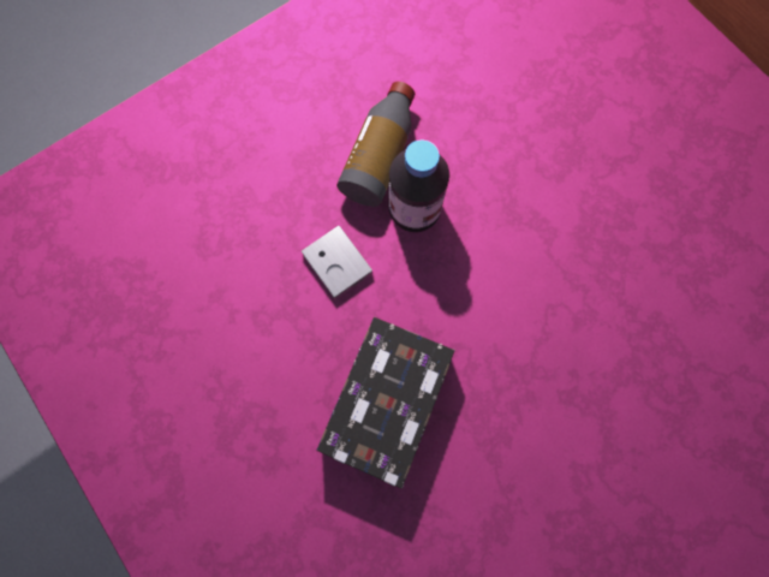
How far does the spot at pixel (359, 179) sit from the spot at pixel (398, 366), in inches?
~8 inches
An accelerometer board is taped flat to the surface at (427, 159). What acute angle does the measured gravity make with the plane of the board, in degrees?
~90°
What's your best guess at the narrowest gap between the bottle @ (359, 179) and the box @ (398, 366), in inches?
~5 inches
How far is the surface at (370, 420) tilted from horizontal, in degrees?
~0°
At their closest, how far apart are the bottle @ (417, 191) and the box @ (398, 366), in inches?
~4 inches
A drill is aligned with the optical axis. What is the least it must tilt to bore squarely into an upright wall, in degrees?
~76°
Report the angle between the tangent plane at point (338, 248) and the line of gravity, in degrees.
~90°
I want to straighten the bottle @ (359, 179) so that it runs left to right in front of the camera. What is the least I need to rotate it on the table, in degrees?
~69°
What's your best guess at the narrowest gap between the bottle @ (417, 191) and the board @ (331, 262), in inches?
~2 inches
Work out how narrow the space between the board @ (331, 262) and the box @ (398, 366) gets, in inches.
~2 inches
